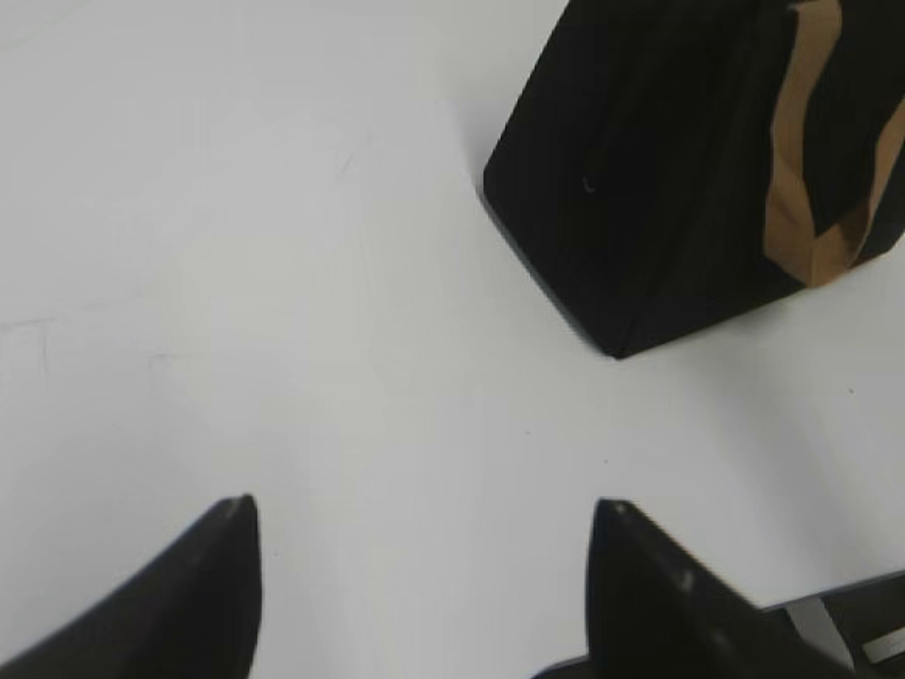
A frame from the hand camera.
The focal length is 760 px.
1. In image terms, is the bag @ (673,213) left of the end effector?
No.
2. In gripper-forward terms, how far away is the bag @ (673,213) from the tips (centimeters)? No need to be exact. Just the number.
25
